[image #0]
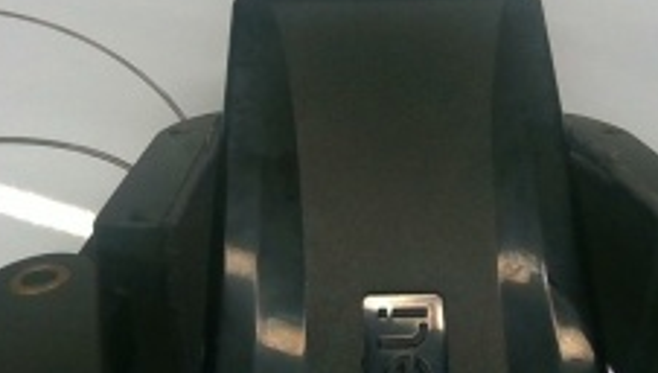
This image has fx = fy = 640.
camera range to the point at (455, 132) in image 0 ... 8 cm
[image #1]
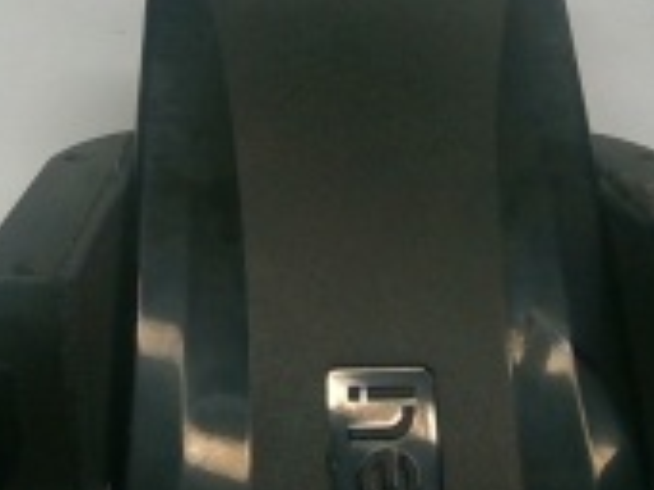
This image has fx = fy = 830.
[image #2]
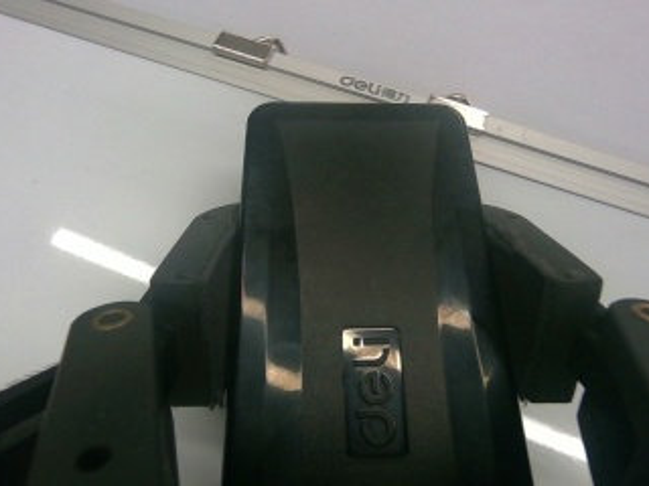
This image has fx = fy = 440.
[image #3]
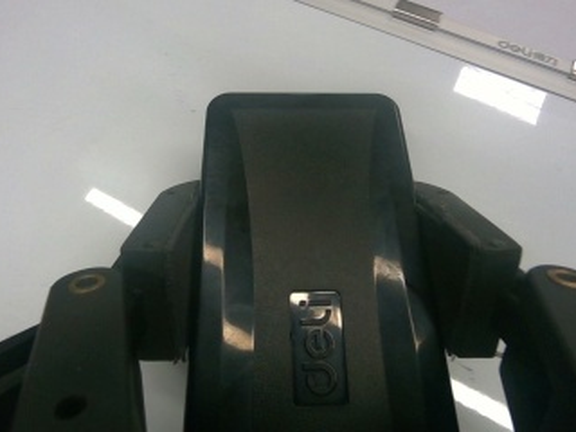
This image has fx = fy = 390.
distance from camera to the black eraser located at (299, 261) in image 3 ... 8 cm
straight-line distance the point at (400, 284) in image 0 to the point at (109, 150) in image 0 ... 7 cm
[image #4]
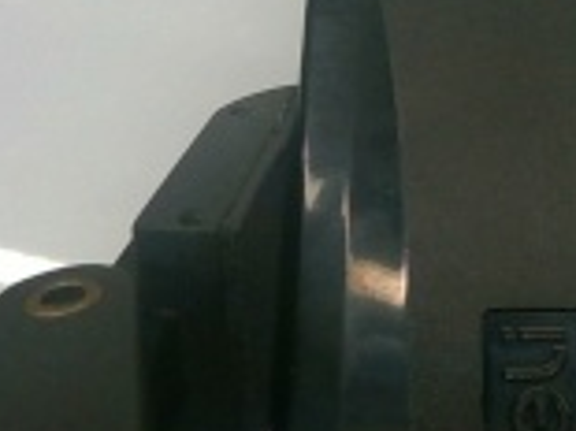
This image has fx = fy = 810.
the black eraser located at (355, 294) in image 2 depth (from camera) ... 8 cm
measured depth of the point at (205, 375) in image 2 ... 7 cm
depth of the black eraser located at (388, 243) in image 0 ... 8 cm
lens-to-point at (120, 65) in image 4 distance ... 20 cm
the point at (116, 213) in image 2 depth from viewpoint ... 12 cm
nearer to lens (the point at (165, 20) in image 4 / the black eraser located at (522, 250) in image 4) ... The black eraser located at (522, 250) in image 4
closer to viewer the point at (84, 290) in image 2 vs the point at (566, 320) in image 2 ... The point at (566, 320) in image 2
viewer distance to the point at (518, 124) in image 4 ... 8 cm
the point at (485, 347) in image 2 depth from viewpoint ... 8 cm
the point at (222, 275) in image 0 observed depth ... 8 cm
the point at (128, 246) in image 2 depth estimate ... 11 cm
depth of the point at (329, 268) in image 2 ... 8 cm
